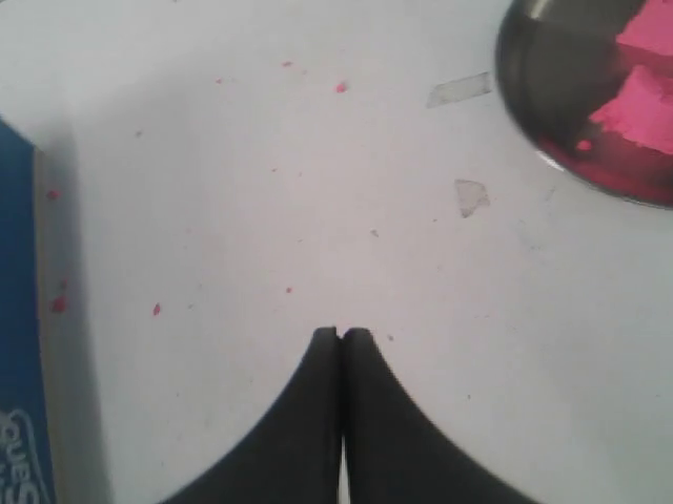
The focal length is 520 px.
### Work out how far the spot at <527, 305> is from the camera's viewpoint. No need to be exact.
I'd say 34 cm.

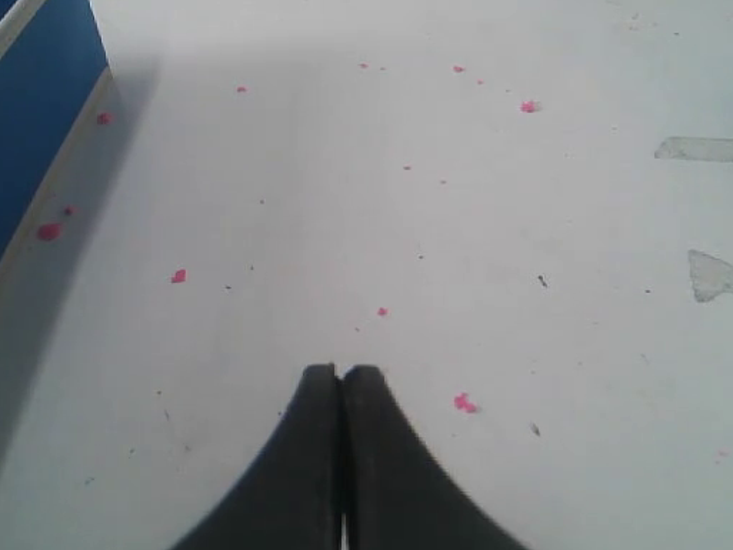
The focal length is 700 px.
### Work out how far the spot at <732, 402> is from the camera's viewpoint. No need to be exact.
I'd say 28 cm.

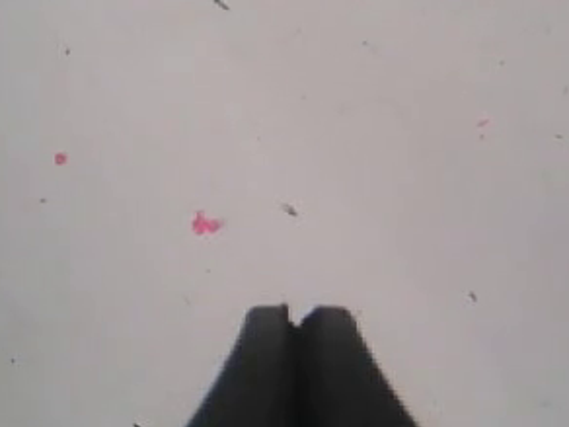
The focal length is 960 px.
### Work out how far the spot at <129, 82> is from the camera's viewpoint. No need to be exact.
I'd say 32 cm.

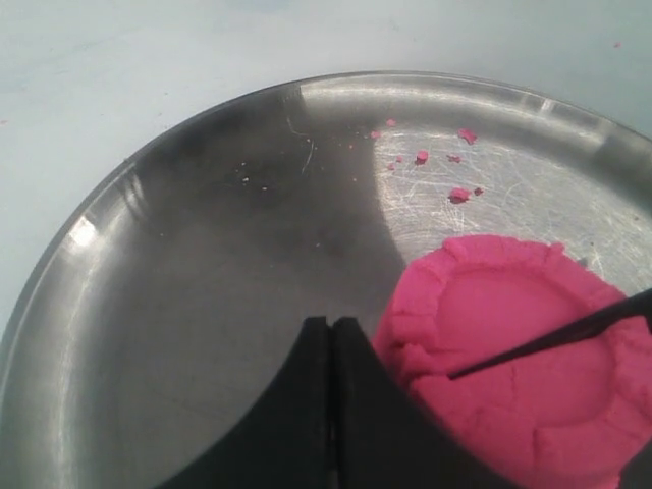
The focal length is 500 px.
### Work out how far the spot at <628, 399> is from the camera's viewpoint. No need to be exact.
I'd say 11 cm.

